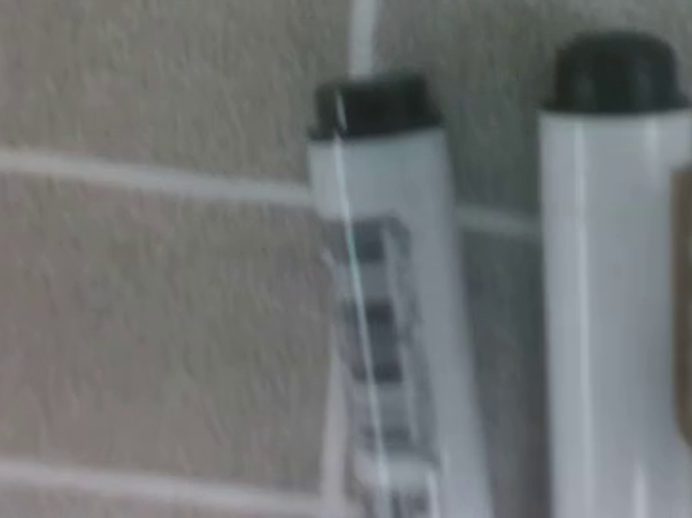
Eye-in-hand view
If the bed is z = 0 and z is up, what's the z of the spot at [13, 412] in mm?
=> 0
